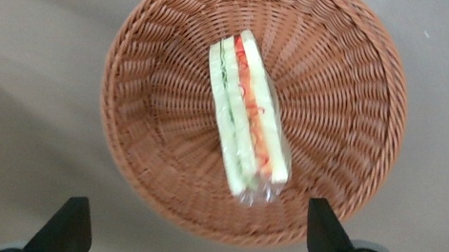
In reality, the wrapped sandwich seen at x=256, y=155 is 5.4 centimeters wide.
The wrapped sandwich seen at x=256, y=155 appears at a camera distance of 29.9 centimeters.
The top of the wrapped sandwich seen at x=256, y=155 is 13.1 centimeters above the work surface.
